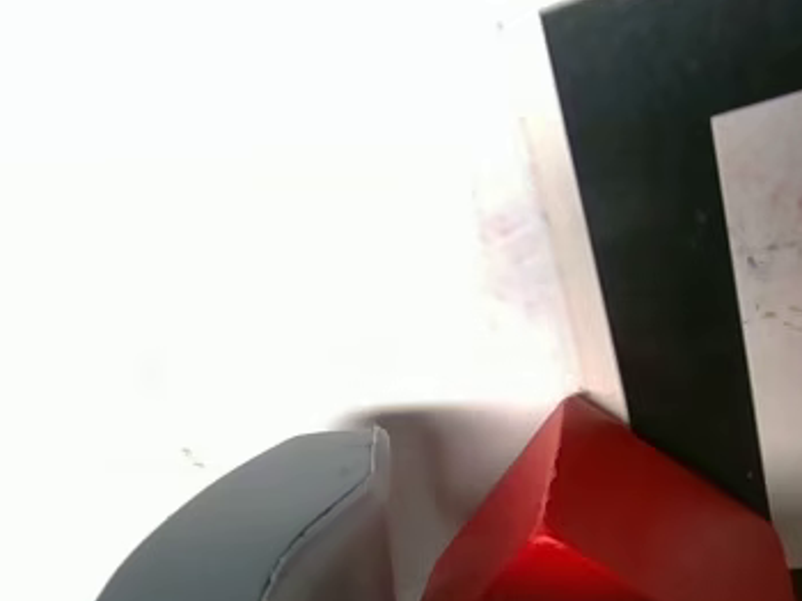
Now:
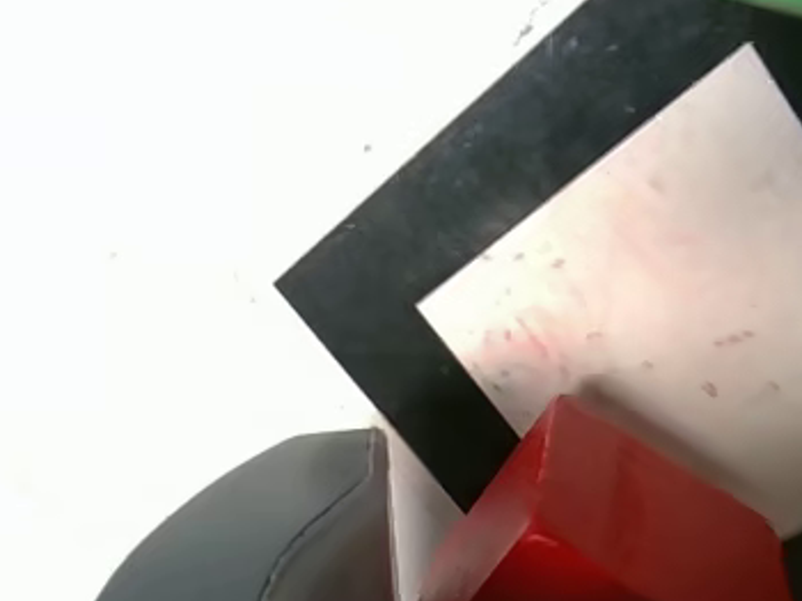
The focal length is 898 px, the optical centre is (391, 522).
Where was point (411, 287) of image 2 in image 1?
[718, 91]
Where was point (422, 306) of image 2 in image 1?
[719, 122]
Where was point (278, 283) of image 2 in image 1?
[547, 14]
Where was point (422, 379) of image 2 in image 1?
[666, 216]
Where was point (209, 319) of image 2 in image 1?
[426, 27]
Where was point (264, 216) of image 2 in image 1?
out of view
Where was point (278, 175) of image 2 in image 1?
out of view
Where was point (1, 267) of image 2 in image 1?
out of view
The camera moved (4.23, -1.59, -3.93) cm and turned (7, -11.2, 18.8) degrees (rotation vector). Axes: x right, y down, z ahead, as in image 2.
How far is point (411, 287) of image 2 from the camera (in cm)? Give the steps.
Same point in image 1: (718, 91)
Lens distortion: small
Without the rotation = (718, 91) rotated by (-7, 11.2, -18.8) degrees = (756, 80)
Disparity in x = 756 - 411 = 345 px
Pixels from centre = 756 - 391 = 365 px
Depth = (focal length × move right - pixels from centre × move ahead) / disparity = (898 × 4.23 - 365 × (-3.93)) / 345 = (3798.54 - (-1434.45)) / 345 = 5232.99 / 345 = 15.2 cm
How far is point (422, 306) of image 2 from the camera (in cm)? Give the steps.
Same point in image 1: (719, 122)
Lens distortion: small
Without the rotation = (719, 122) rotated by (-7, 11.2, -18.8) degrees = (769, 107)
Disparity in x = 769 - 422 = 347 px
Pixels from centre = 769 - 391 = 378 px
Depth = (focal length × move right - pixels from centre × move ahead) / disparity = (898 × 4.23 - 378 × (-3.93)) / 347 = (3798.54 - (-1485.54)) / 347 = 5284.08 / 347 = 15.2 cm
